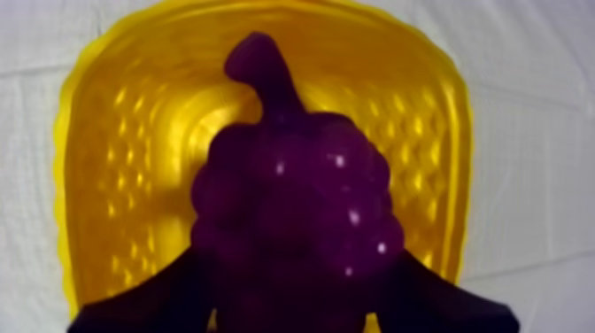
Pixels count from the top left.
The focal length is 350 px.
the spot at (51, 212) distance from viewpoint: 19.8 centimeters
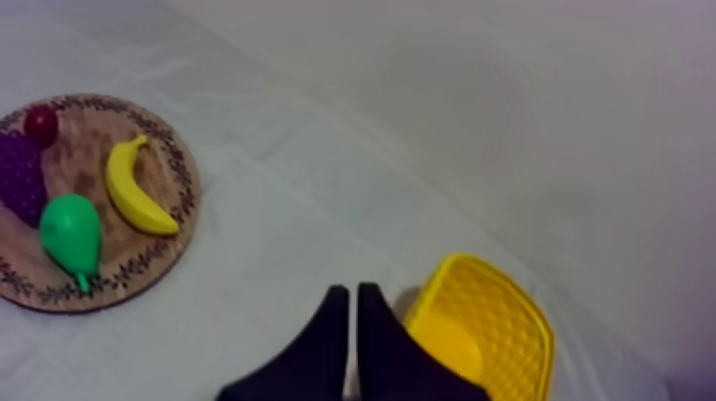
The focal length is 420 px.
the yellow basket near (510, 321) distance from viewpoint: 43.6 centimeters
